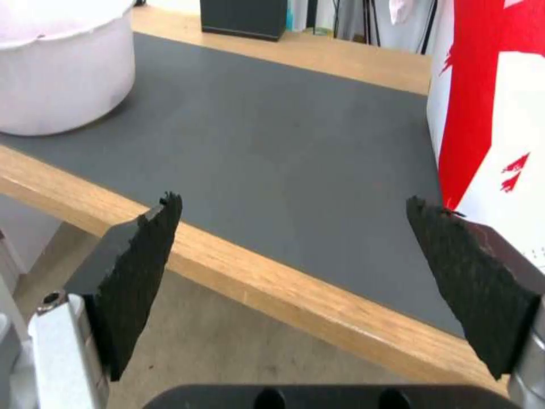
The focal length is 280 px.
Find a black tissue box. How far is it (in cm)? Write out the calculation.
Position in the image: (256, 19)
Edges: (201, 20), (285, 20)
Apparent span = 285 - 201 = 84 px
Real span ≈ 21.5 cm
Depth = focal length × real span / apparent span = 280 × 21.5 / 84 = 71.7 cm
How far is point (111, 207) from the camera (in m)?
0.274
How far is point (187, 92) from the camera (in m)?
0.456
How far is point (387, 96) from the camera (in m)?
0.486
